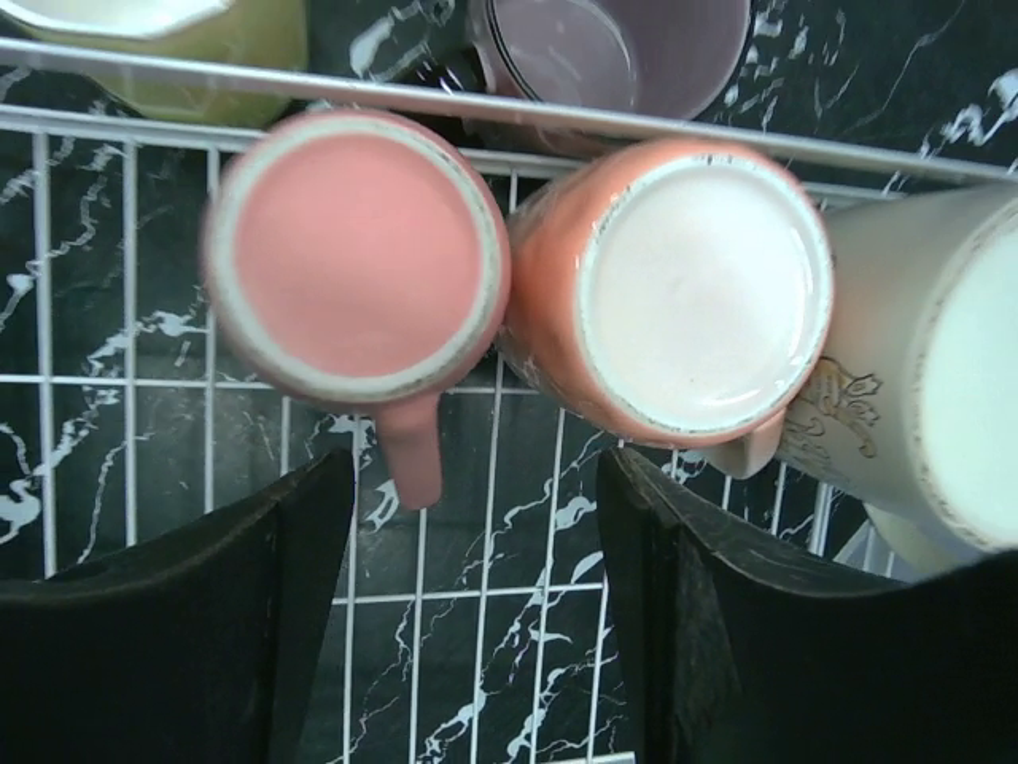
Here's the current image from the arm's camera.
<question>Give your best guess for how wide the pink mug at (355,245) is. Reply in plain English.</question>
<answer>It's about 2.4 in across.</answer>
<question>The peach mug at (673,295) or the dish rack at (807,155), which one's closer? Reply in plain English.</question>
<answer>The closer one is the peach mug.</answer>
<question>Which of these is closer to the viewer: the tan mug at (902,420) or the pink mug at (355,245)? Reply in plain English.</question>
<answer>The pink mug, by the look of it.</answer>
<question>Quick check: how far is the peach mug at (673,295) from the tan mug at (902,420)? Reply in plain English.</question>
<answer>roughly 2.6 in</answer>
